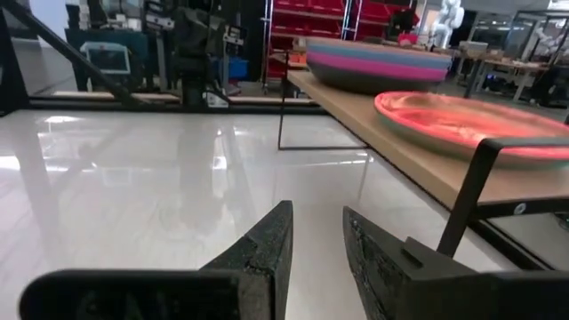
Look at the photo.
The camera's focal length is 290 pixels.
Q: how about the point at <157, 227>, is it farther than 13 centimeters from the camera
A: yes
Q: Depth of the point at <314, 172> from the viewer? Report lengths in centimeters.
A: 46.8 centimeters
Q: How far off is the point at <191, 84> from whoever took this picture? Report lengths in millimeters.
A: 655 millimeters
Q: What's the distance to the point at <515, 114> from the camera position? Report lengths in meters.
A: 0.276 meters
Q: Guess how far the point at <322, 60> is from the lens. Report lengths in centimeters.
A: 35.9 centimeters
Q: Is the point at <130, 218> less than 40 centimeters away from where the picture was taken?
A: yes
